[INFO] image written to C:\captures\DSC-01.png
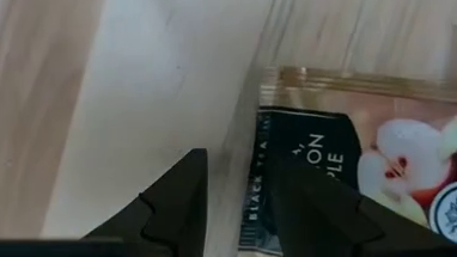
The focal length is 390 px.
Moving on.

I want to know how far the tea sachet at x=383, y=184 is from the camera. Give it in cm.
10.5 cm
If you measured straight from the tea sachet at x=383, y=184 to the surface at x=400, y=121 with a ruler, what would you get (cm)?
1.7 cm
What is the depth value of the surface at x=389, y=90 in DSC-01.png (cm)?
10.3 cm
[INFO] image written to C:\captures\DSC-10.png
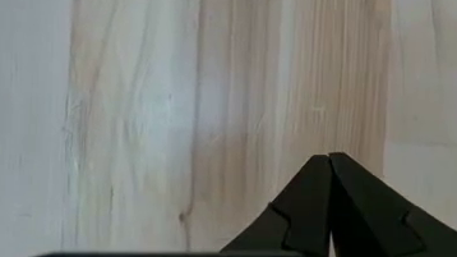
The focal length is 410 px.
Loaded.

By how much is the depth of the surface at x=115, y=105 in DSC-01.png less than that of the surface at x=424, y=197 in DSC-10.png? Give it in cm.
5.0 cm
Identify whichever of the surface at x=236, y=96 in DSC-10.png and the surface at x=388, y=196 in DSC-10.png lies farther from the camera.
the surface at x=236, y=96 in DSC-10.png
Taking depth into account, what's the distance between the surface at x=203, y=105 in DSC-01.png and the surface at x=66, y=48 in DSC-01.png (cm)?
4.1 cm
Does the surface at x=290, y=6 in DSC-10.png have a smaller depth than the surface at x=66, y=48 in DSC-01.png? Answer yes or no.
no
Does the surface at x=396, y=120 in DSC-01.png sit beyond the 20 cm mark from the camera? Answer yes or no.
no
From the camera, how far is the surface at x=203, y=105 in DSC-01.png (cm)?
10.6 cm
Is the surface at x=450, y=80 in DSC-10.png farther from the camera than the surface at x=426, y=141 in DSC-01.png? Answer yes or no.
yes
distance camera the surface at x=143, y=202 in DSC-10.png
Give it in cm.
17.8 cm
